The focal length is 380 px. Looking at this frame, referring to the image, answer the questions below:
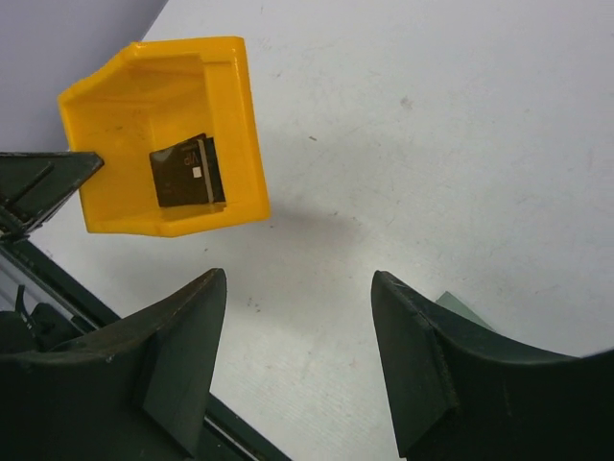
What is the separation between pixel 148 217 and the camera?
28.1cm

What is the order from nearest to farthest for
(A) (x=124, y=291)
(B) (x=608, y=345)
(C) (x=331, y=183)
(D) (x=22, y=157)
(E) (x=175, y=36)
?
(D) (x=22, y=157), (B) (x=608, y=345), (C) (x=331, y=183), (A) (x=124, y=291), (E) (x=175, y=36)

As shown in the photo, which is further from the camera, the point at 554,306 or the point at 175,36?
the point at 175,36

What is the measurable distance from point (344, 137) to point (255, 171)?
0.942 feet

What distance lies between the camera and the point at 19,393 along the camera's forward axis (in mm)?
45

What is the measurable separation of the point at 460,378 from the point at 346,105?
484 mm

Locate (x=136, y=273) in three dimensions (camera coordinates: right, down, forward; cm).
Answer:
(-23.9, 6.2, 53.4)

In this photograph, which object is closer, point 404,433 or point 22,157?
point 404,433

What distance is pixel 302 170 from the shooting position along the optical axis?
502mm

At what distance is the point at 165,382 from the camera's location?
0.084 m

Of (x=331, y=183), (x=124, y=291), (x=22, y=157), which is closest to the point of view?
(x=22, y=157)

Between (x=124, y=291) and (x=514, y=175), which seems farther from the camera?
(x=124, y=291)

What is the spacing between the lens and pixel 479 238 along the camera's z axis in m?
0.418

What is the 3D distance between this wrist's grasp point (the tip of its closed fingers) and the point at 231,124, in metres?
0.122

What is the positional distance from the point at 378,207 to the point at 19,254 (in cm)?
57.7

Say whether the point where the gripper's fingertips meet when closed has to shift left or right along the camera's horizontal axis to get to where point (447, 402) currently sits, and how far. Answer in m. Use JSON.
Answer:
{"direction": "right", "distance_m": 0.030}

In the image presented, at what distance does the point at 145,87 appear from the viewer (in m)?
0.284

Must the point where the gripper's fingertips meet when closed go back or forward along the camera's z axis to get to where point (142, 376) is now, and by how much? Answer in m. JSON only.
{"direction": "back", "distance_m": 0.077}

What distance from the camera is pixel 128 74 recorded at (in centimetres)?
25.1

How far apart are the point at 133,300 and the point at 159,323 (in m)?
0.488

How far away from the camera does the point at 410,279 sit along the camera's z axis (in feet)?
1.403

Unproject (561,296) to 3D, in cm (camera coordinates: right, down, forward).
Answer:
(26.2, 6.8, 38.1)

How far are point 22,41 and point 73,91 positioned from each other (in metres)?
0.401

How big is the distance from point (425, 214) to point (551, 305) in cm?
15.8

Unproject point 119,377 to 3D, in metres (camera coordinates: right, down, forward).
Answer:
(-0.031, 0.025, 0.063)

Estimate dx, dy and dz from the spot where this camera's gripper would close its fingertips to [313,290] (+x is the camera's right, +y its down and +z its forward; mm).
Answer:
(13, 55, 306)

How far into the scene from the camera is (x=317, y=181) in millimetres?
492
